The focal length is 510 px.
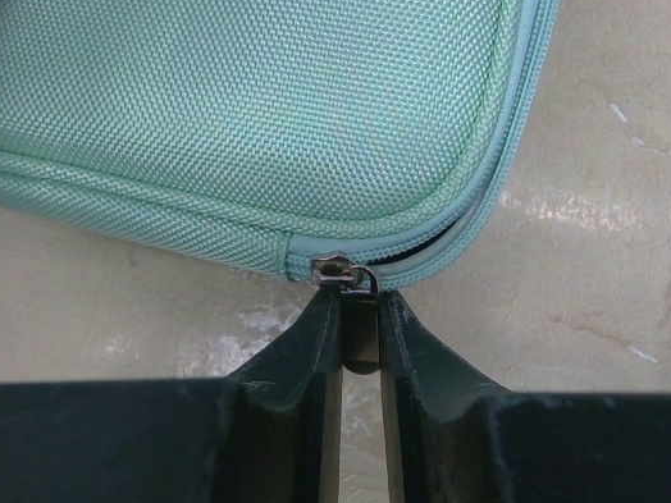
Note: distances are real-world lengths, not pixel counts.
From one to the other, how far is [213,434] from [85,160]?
0.385ft

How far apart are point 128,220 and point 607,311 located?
180 millimetres

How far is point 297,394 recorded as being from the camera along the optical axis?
7.1 centimetres

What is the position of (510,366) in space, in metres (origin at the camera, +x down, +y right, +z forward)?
(0.047, 0.072, 0.204)

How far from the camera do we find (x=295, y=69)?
0.125 metres

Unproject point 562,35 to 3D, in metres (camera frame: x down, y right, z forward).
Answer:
(-0.090, 0.094, 0.199)

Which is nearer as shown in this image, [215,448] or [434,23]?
[215,448]

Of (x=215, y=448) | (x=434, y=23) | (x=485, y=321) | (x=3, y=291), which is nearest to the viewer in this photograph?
(x=215, y=448)

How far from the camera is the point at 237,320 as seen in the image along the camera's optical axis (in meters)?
0.219

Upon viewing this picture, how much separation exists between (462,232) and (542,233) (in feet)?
0.285

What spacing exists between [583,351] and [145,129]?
0.591ft

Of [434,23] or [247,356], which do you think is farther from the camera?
[247,356]

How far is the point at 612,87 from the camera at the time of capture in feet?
0.647

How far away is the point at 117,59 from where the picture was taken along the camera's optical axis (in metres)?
0.131

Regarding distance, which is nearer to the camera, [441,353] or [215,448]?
[215,448]

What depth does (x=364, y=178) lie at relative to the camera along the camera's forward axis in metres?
0.122

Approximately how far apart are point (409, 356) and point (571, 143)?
5.95 inches

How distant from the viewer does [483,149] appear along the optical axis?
0.393ft

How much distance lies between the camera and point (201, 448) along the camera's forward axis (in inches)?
1.37

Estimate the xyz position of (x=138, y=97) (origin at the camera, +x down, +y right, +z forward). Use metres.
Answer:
(-0.039, -0.050, 0.130)

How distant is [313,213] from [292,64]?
0.123 ft

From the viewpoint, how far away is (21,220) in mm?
231

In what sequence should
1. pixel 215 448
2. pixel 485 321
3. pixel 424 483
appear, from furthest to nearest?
pixel 485 321
pixel 424 483
pixel 215 448
